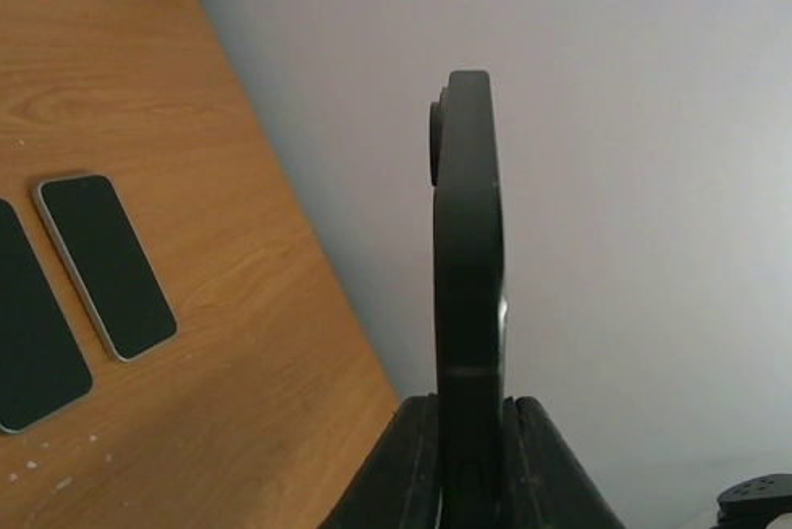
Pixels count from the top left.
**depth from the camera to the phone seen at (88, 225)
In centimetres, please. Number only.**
48.0

